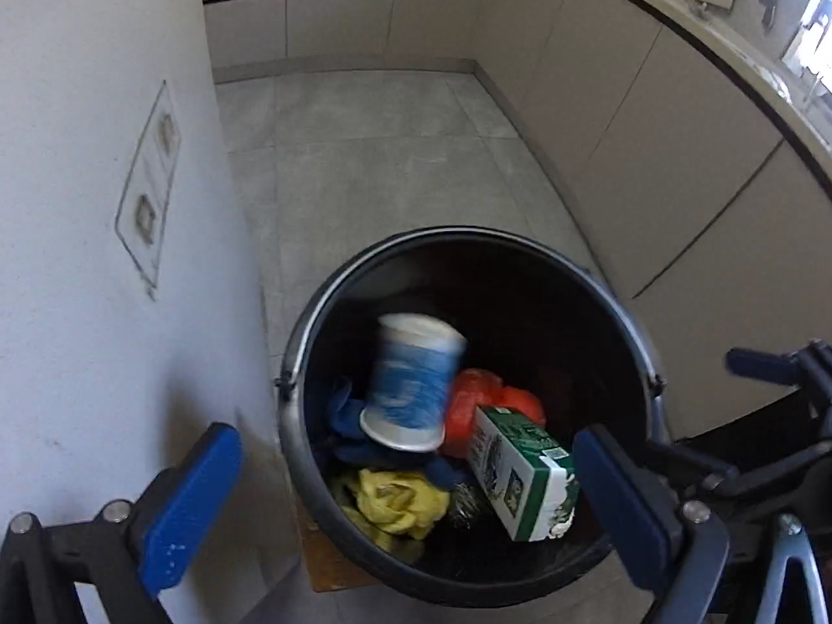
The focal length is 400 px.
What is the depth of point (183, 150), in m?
0.329
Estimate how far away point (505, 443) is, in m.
0.240
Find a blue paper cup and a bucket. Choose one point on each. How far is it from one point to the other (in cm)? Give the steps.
Blue paper cup: at (419, 352), depth: about 29.4 cm
Bucket: at (538, 323), depth: about 30.4 cm
Difference in the image plane: about 9.8 cm
Depth difference = 30.4 - 29.4 = 1.0 cm
Total distance = sqrt(difference in the image plane^2 + depth difference^2) = sqrt(9.8^2 + 1.0^2) = 9.9 cm
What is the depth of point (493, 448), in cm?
25.9
